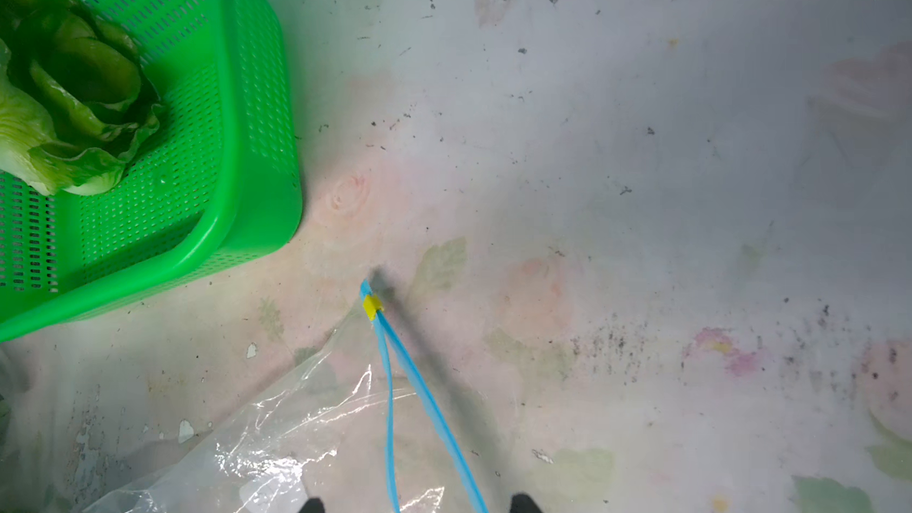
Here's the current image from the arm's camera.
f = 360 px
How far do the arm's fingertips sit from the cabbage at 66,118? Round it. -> 37 centimetres
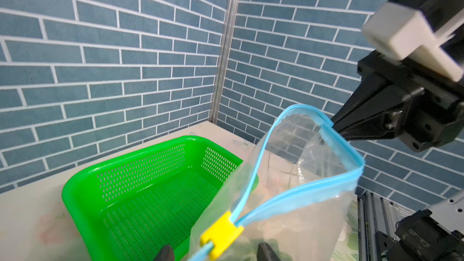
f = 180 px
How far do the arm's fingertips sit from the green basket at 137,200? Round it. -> 39 centimetres
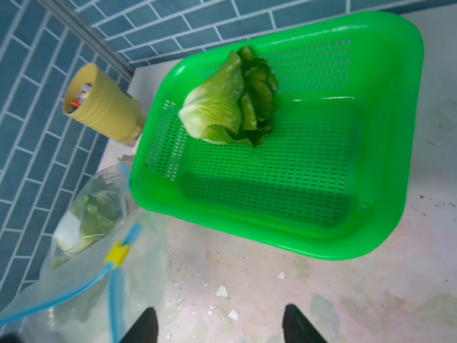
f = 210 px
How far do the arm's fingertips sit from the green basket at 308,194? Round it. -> 26 centimetres
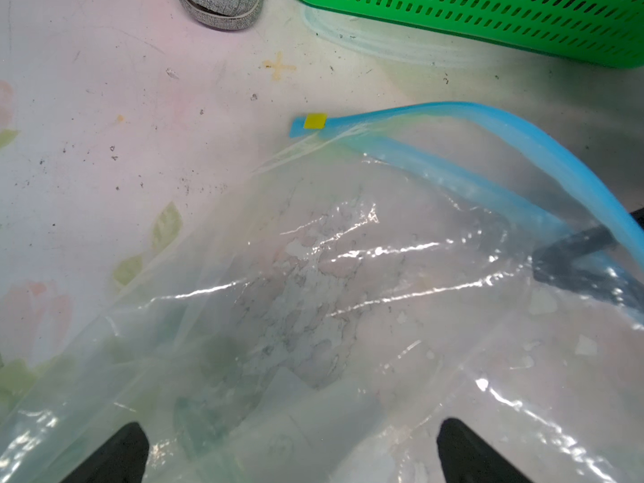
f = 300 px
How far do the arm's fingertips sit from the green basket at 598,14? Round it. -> 30 centimetres
